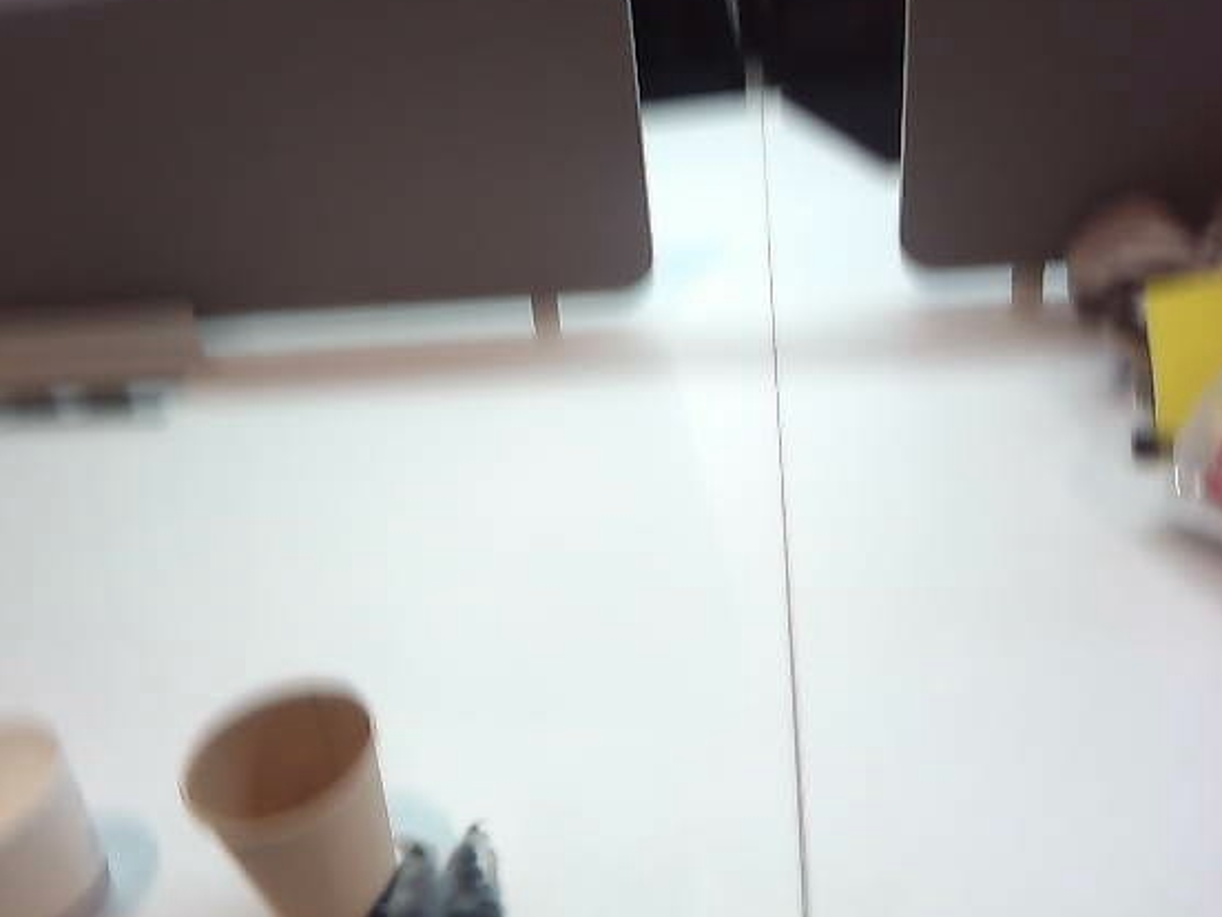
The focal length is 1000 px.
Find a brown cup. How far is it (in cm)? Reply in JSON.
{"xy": [280, 778], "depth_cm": 43.7}
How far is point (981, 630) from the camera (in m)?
0.52
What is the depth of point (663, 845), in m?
0.44
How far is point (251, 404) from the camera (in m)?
0.85
